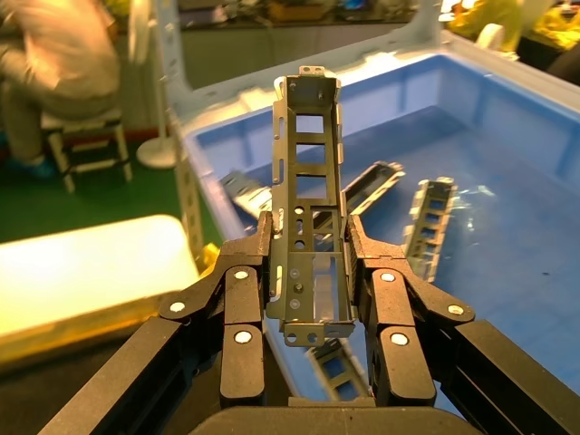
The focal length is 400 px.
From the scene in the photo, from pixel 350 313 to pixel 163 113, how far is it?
2500 mm

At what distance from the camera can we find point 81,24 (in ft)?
5.76

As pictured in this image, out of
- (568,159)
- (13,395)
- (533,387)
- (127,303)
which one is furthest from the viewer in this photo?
(127,303)

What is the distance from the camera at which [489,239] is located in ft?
1.23

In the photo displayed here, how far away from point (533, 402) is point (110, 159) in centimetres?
241.9

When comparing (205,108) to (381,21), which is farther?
(381,21)

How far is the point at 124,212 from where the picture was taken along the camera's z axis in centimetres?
207.6

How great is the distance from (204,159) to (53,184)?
2.19 m

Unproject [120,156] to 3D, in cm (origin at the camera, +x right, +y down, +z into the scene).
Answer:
(-95.9, -34.7, 223.7)

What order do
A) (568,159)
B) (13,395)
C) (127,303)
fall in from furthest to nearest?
(127,303) > (13,395) > (568,159)

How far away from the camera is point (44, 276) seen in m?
0.68

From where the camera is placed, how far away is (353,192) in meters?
0.40

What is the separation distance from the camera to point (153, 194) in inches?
86.78

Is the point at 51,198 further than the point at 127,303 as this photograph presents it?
Yes

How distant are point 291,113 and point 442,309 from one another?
0.10 metres

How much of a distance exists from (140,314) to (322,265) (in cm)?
55.1

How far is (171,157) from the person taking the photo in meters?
2.41

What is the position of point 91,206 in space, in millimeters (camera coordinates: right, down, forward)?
(-1059, -60, 2094)

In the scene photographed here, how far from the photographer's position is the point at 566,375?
0.906 feet

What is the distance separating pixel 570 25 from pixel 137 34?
91.08 inches

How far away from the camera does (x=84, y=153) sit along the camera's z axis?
7.443 ft

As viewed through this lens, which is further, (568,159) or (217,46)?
(217,46)

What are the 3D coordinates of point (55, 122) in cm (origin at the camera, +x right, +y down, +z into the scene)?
(-115.3, -46.6, 193.4)
